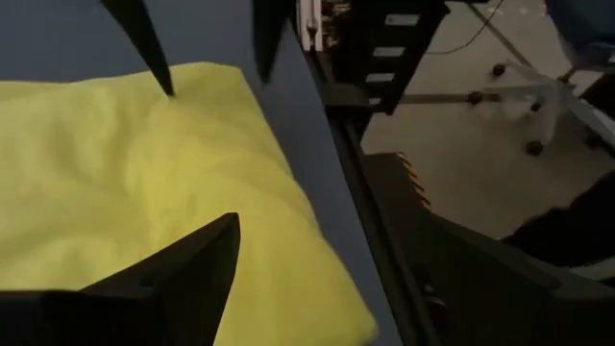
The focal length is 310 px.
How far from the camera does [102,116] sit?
0.639 ft

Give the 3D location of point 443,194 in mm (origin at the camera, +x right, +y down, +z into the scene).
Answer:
(534, 74, 1243)

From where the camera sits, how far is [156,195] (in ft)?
0.56

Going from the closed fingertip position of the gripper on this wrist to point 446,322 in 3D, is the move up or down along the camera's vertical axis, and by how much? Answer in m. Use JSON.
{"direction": "down", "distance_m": 0.059}

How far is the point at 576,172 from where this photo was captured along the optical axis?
1.43 metres

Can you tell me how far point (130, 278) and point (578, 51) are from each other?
1.67 meters

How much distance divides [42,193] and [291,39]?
0.776ft

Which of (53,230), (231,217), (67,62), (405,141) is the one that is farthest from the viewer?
(405,141)

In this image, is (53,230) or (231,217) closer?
(231,217)

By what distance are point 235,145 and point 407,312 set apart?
0.437 feet

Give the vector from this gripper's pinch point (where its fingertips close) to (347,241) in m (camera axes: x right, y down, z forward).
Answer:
(0.012, 0.020, 0.078)

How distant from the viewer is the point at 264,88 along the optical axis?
0.26m

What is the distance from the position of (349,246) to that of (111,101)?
17.7 centimetres

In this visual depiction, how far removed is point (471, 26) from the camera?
214.5cm

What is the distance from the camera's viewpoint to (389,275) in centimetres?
17.8

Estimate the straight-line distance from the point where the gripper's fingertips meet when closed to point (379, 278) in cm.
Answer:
8.3

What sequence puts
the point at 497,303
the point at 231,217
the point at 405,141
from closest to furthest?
1. the point at 497,303
2. the point at 231,217
3. the point at 405,141

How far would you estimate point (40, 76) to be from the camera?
23.8cm

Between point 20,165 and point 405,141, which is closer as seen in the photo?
point 20,165

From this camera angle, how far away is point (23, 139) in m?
0.18

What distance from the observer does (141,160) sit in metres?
0.18

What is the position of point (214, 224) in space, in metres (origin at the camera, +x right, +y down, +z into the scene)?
(-0.029, 0.015, 0.096)

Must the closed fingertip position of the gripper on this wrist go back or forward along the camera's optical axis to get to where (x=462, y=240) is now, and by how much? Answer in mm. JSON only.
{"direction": "back", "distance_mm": 25}

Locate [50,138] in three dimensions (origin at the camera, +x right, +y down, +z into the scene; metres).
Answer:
(-0.153, -0.022, 0.181)

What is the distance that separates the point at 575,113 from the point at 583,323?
2107 millimetres
